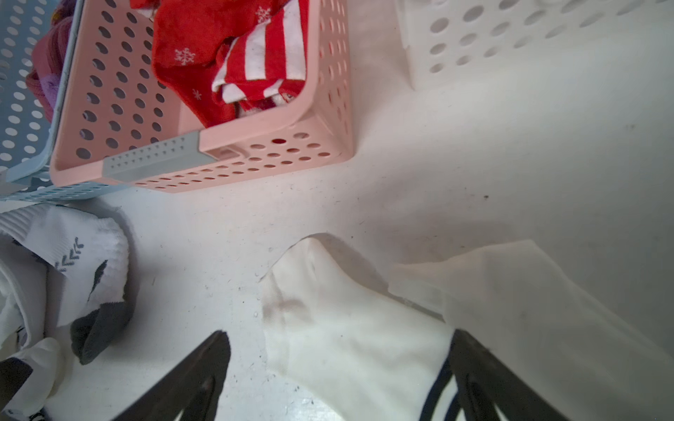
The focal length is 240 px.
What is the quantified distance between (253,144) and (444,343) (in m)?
0.158

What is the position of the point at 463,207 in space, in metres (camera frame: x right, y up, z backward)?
(0.078, 0.001, -0.147)

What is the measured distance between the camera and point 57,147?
168 millimetres

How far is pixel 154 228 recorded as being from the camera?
24.3cm

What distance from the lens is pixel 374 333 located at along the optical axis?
0.153m

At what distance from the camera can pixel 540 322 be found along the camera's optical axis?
12.5 centimetres

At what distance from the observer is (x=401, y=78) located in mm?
176

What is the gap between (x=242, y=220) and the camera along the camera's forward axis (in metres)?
0.206

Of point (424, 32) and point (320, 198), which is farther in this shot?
point (320, 198)

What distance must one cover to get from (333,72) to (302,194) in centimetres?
8.7

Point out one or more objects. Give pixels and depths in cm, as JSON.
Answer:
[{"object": "white striped sock", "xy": [346, 339], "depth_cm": 15.8}]

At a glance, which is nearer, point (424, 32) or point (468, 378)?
point (468, 378)

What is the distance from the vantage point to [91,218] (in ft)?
0.837

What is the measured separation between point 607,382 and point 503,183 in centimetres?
10.1

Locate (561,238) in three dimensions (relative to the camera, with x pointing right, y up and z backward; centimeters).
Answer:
(12.1, -1.5, -12.8)

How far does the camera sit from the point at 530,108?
14.3 centimetres

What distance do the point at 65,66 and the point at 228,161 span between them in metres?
0.154
